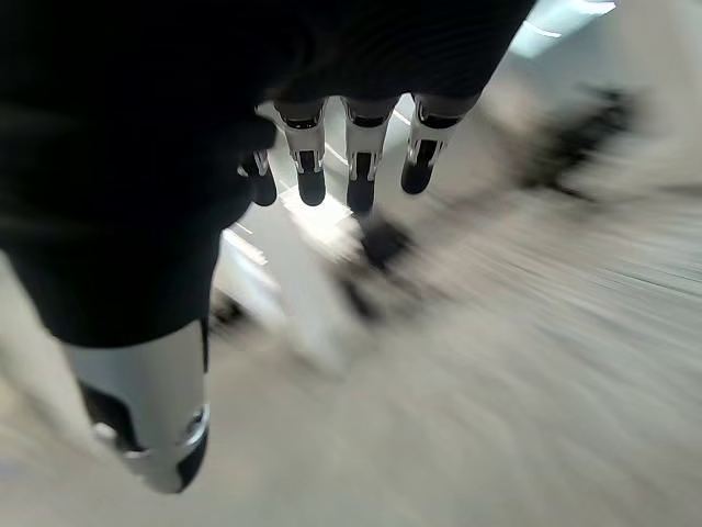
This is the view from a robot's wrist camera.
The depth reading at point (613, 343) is 102.1 cm.
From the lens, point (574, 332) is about 116.6 cm away.
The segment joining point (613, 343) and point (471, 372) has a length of 42.5 cm.
